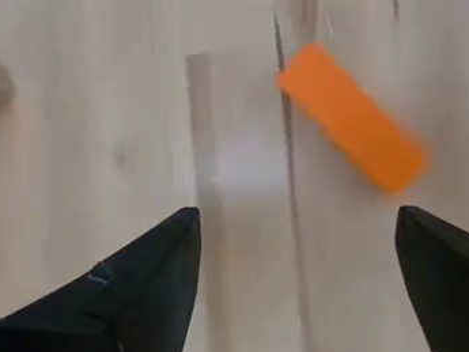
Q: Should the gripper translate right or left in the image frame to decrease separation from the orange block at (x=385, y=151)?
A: Right
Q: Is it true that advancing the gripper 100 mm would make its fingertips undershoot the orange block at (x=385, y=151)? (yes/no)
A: No
